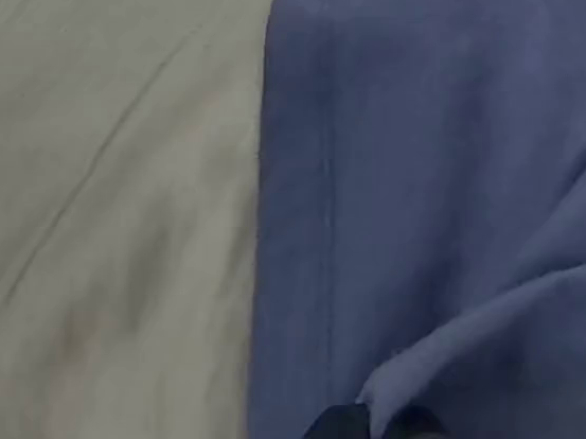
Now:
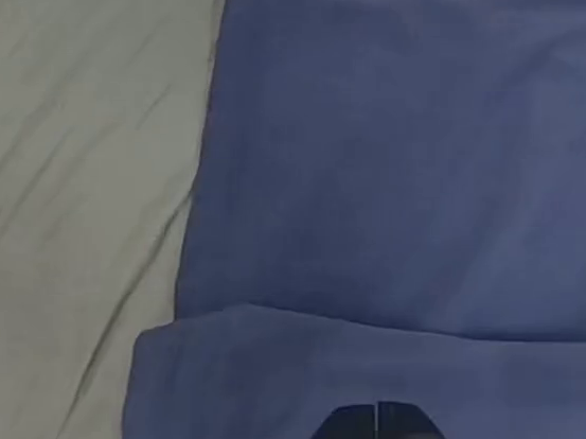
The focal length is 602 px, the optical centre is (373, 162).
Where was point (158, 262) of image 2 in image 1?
[211, 24]
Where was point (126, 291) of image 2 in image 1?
[169, 54]
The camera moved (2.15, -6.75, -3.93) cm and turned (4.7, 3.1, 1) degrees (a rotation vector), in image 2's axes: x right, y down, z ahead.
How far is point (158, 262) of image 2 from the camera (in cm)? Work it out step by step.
Match in image 1: (211, 24)
Lens distortion: too large to triangulate
Depth ≈ 22.6 cm
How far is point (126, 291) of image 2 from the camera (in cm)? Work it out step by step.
Match in image 1: (169, 54)
Lens distortion: too large to triangulate
Depth ≈ 21.7 cm
